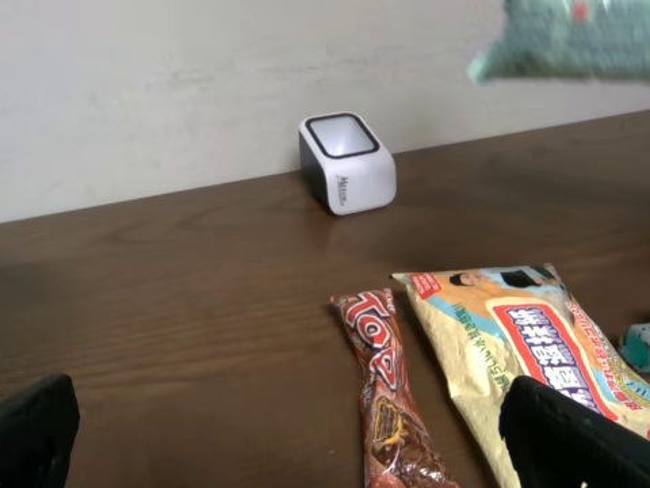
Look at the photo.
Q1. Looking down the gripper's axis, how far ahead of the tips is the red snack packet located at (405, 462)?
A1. 0.088 meters more.

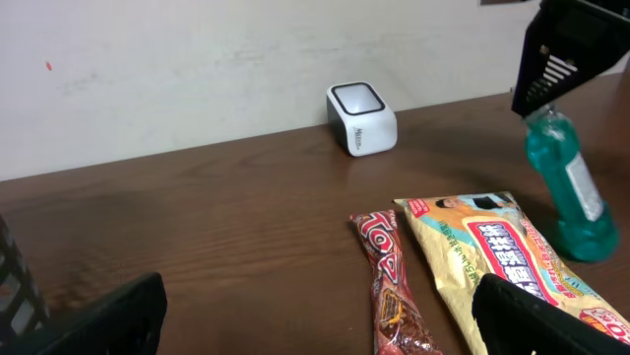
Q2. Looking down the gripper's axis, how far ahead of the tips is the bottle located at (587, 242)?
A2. 0.166 meters more.

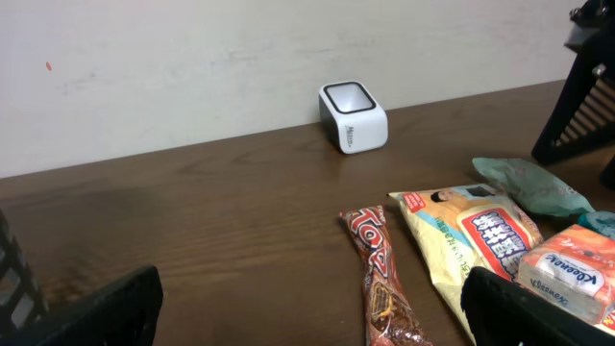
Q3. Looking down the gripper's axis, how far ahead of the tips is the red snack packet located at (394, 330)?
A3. 0.087 meters more.

